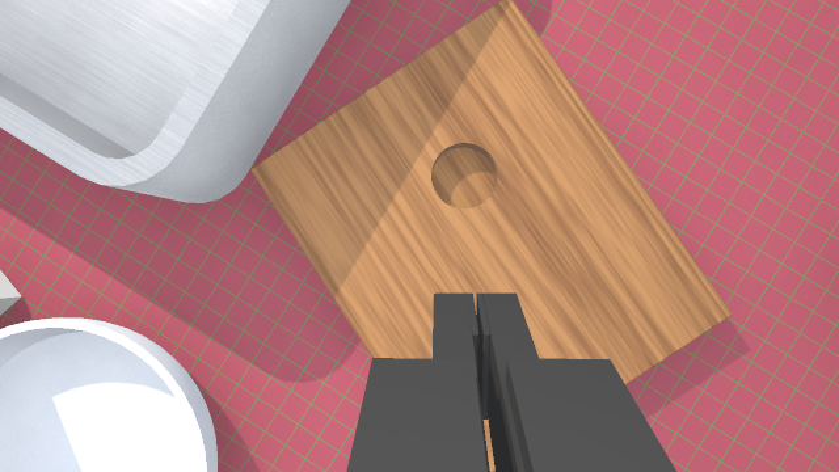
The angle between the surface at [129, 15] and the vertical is 90°.
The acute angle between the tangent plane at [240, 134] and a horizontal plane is 90°.
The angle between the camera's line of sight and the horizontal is 87°.
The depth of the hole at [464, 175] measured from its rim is 0.8 centimeters.
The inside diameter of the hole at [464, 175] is 2.5 centimeters.
